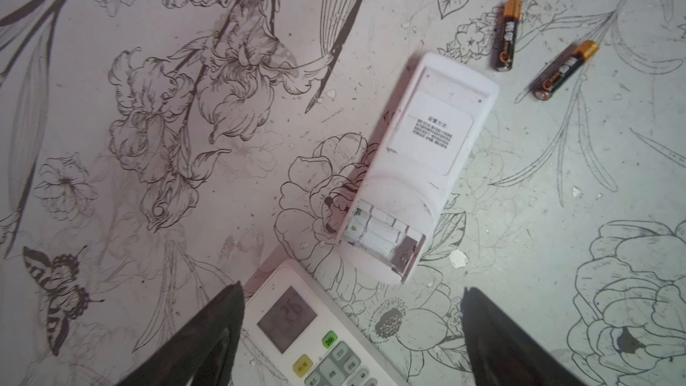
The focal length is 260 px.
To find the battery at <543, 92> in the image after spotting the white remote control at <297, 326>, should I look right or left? right
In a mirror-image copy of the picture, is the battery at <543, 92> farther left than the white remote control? yes
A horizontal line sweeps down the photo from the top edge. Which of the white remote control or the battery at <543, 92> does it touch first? the battery
